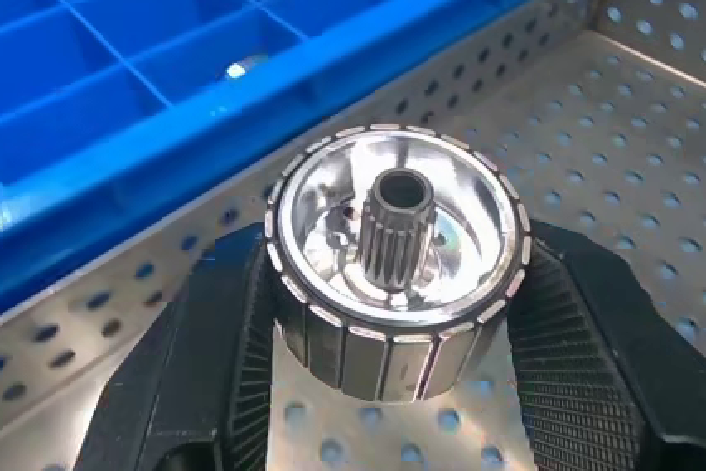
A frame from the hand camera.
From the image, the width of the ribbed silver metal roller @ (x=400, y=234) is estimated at 3.4 cm.
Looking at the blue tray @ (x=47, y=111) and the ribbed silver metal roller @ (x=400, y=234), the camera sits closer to the ribbed silver metal roller.
